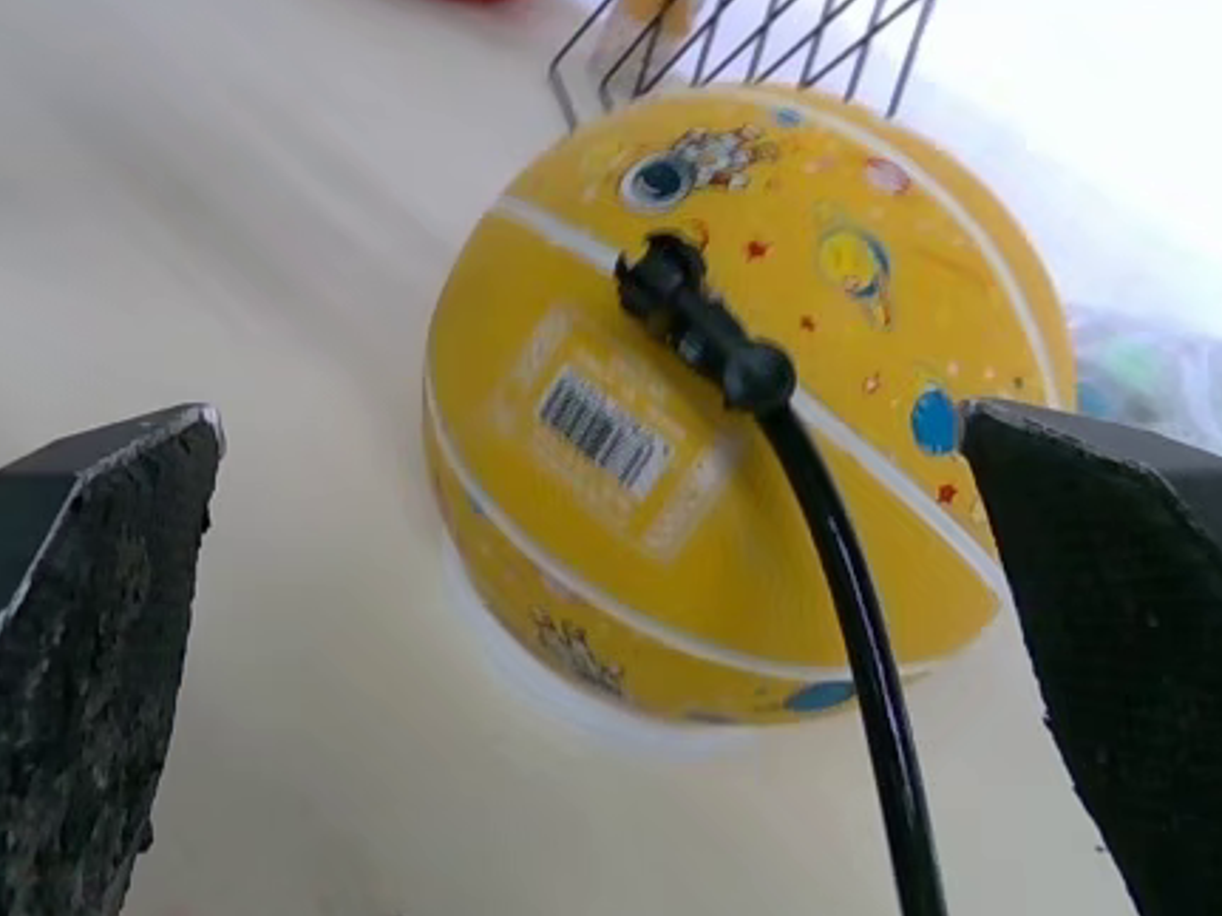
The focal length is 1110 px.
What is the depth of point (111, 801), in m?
0.078
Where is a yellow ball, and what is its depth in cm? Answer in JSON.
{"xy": [625, 520], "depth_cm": 24.2}
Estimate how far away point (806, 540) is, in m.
0.233
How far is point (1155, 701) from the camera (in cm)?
7.4
